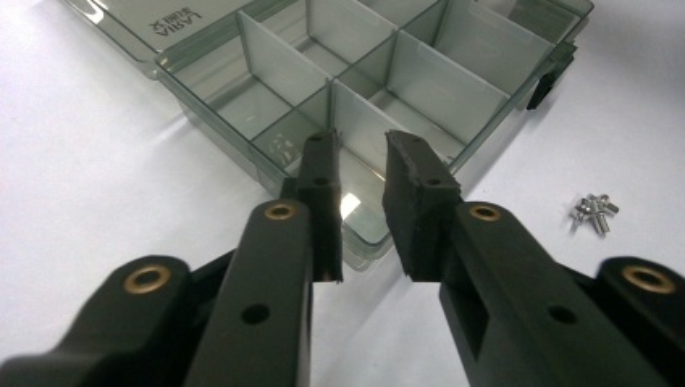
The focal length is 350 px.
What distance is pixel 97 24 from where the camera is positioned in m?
0.21

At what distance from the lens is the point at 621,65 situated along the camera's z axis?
0.779ft

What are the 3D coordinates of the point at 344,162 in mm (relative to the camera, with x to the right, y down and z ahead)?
(1, -17, 184)

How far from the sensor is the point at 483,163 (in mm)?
190

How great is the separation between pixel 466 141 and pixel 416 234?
0.12 meters

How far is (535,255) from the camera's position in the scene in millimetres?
62

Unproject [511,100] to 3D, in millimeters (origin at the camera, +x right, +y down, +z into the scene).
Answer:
(75, -41, 155)

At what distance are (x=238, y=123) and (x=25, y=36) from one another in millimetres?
145

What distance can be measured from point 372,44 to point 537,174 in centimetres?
11.5

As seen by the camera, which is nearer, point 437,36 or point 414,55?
point 414,55

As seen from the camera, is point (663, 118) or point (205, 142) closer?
point (205, 142)

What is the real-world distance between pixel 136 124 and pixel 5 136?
62mm

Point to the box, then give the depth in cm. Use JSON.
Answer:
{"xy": [380, 89], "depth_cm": 20.5}

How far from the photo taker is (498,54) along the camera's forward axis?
19.7 centimetres

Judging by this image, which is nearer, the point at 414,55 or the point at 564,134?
the point at 414,55

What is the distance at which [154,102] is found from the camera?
7.61 inches

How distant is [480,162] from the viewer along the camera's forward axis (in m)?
0.19

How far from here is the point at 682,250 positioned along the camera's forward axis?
6.92 inches
